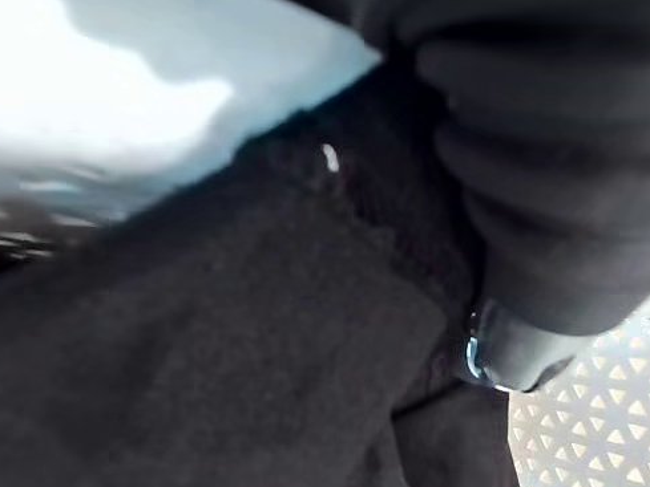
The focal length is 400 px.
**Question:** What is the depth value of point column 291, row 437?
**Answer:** ~6.7 centimetres

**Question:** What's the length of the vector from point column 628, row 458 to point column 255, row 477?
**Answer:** ~13.2 centimetres

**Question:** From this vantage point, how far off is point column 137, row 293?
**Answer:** ~4.7 centimetres

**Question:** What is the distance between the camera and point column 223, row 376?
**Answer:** ~6.9 centimetres

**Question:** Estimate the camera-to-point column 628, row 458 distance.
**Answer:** ~11.8 centimetres

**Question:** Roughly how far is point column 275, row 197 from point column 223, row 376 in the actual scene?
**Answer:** ~3.2 centimetres

